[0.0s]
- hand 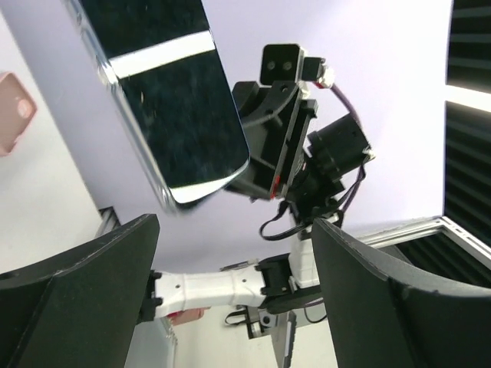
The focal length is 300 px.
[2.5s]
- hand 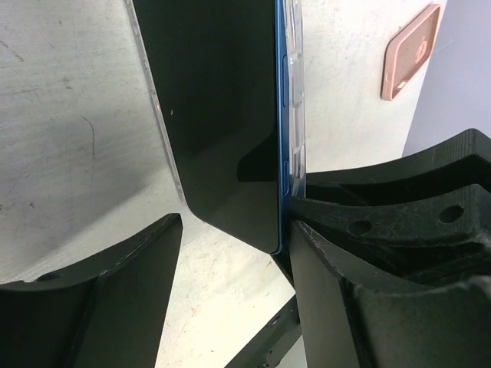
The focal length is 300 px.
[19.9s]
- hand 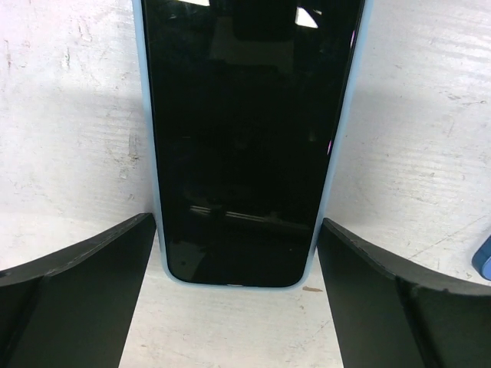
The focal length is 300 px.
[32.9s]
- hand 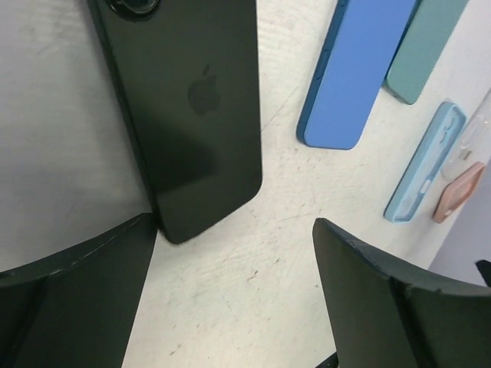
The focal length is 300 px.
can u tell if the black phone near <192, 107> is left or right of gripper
left

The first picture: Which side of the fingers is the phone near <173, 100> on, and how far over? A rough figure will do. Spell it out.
three centimetres left

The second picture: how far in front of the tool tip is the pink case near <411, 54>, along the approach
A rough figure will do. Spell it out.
thirty centimetres

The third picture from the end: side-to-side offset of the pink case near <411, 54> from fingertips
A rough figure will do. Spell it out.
twenty-two centimetres right

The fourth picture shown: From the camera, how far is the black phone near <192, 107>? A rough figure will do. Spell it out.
thirteen centimetres

